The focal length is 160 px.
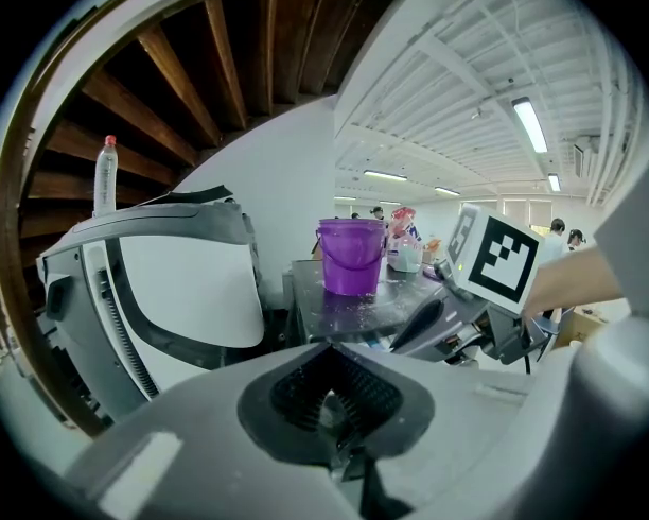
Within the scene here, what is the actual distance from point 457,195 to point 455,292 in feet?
19.73

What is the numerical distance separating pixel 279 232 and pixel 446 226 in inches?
208.27

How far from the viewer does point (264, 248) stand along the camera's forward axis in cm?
150.2

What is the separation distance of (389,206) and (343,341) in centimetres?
575.6

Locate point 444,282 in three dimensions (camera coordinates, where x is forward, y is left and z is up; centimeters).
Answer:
(14.5, -12.8, -2.4)

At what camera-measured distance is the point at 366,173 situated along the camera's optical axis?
3286mm

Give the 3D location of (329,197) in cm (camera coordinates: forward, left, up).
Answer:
(160.3, -4.8, 64.5)

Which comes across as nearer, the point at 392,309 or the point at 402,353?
the point at 402,353

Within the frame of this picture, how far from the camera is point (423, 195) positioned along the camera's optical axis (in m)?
4.49

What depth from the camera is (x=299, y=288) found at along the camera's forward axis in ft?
1.26

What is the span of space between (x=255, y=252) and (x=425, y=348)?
1.23 metres

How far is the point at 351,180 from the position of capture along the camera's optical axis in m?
3.99

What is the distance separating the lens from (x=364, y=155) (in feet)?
9.49

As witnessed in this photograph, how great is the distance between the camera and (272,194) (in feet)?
4.60

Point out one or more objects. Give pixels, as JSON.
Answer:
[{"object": "red cap", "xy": [110, 140]}]

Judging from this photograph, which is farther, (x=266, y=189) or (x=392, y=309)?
(x=266, y=189)

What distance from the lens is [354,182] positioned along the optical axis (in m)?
4.09

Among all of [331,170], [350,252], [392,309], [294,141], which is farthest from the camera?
[331,170]
